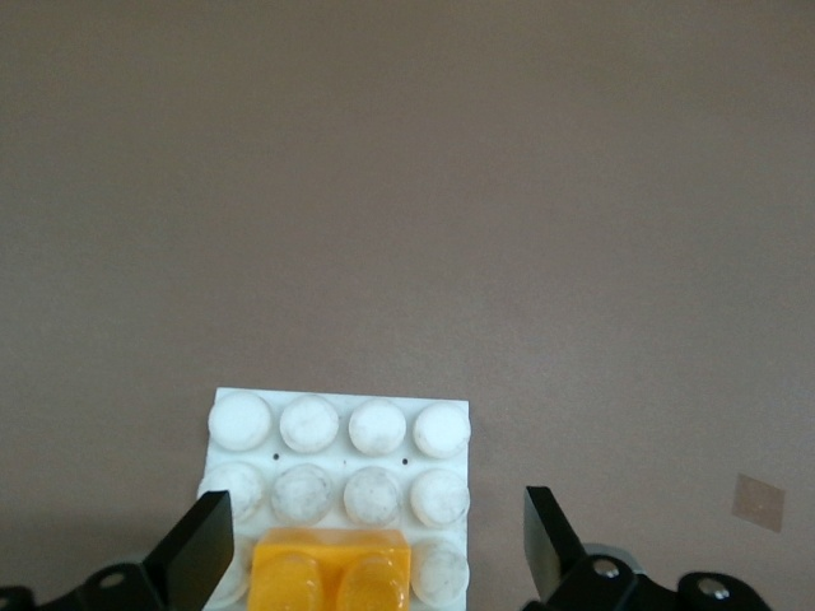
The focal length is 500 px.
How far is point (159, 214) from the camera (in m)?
0.26
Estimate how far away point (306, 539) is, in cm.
20.3
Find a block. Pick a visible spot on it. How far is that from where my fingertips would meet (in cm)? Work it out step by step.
Where the fingertips would meet: pixel (380, 497), depth ~ 16.4 cm
Block: pixel (330, 573), depth ~ 18.7 cm
Ahead = object depth - fingertip depth = 18.7 - 16.4 = 2.3 cm
Right of the fingertips ~ -2.1 cm
Down from the fingertips ~ 3.8 cm
Distance = sqrt(ahead**2 + right**2 + down**2) = sqrt(2.3**2 + (-2.1)**2 + 3.8**2) = 4.9 cm
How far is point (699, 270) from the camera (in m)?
0.29
